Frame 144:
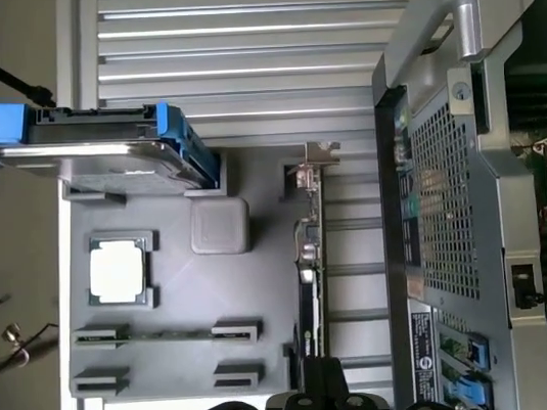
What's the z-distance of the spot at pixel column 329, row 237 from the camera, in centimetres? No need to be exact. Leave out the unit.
35
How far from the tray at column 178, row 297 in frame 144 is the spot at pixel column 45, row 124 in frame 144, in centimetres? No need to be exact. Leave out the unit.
18
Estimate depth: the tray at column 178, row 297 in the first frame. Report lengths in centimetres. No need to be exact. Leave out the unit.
34
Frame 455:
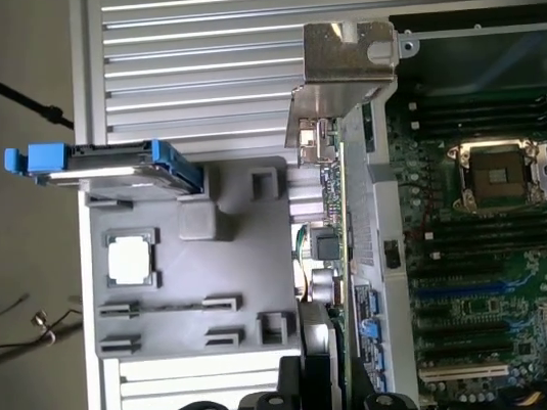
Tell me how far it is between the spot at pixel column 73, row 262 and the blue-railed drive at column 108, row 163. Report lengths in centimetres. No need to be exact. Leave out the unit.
118
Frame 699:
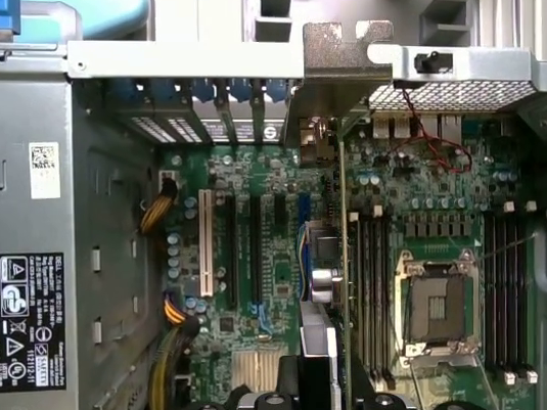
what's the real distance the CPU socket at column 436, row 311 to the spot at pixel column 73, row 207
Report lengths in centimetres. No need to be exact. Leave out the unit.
29
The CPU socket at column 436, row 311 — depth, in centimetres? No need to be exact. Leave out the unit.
34
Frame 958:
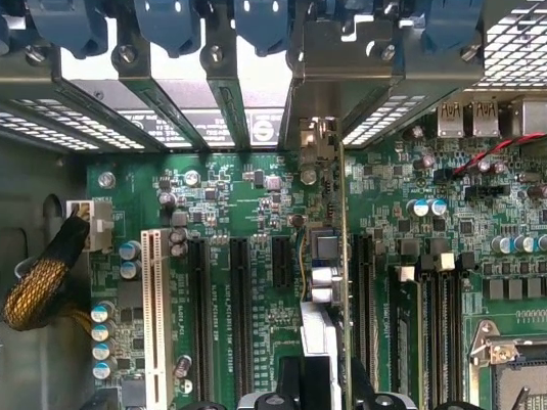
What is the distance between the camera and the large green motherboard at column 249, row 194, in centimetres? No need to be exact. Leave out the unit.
20
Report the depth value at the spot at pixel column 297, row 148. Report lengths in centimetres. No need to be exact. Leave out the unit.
20
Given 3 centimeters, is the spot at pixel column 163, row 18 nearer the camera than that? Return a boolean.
false
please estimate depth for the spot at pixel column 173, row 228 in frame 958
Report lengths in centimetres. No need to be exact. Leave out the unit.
20
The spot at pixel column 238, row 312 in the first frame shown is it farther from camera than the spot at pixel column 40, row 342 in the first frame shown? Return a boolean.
false
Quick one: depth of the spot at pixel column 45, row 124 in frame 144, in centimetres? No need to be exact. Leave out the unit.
20
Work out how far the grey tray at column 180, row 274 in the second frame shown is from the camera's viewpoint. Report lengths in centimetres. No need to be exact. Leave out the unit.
44
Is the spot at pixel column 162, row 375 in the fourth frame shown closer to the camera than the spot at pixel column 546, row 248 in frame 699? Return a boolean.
true
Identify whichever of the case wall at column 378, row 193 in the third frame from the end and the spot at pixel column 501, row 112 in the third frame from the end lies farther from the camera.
spot at pixel column 501, row 112 in the third frame from the end
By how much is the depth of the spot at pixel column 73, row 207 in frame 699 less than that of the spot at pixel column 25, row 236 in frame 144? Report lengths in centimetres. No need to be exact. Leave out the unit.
105
